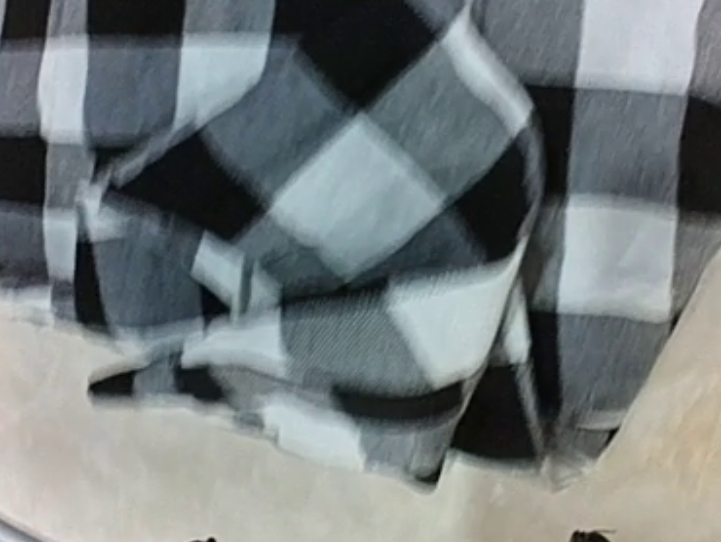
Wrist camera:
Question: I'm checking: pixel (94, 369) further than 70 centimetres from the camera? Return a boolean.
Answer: False

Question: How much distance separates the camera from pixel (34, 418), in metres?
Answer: 0.325 metres

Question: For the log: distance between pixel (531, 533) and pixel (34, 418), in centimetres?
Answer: 25.7 centimetres

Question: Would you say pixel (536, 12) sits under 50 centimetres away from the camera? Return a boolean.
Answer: True

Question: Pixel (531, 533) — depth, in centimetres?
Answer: 25.1 centimetres

